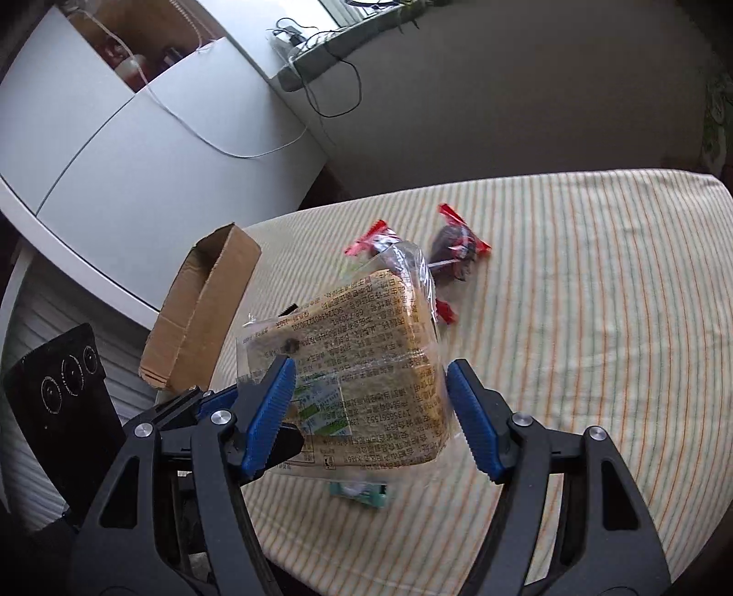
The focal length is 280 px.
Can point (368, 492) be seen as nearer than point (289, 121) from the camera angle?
Yes

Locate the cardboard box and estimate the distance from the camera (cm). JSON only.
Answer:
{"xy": [202, 307], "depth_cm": 31.2}

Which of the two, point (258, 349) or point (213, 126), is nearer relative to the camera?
point (258, 349)

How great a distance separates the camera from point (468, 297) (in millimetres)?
207

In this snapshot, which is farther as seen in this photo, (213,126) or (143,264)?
(213,126)

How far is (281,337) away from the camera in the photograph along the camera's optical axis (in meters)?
0.14

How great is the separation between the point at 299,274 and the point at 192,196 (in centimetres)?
36.2

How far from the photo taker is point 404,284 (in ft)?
0.35

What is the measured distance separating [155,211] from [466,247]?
54.4cm

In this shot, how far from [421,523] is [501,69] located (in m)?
0.69

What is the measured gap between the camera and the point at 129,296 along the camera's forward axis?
0.38 meters

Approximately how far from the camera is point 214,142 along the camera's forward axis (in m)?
0.50

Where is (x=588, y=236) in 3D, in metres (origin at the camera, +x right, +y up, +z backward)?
(0.175, 0.042, -0.171)

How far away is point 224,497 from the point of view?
0.141 feet

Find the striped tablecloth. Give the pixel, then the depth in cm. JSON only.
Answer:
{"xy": [596, 321], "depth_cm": 14.3}

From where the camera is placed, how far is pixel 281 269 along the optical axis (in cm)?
35.6

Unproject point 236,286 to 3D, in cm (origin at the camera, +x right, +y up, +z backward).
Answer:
(-18.5, 0.5, -36.6)

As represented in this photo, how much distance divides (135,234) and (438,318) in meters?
0.53

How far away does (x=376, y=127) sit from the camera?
0.63m
